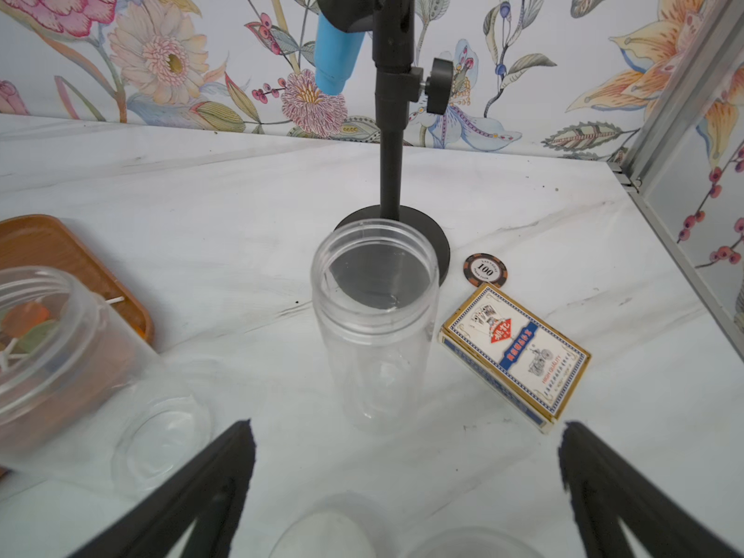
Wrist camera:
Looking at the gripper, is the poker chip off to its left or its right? Right
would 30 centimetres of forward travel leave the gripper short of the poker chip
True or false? False
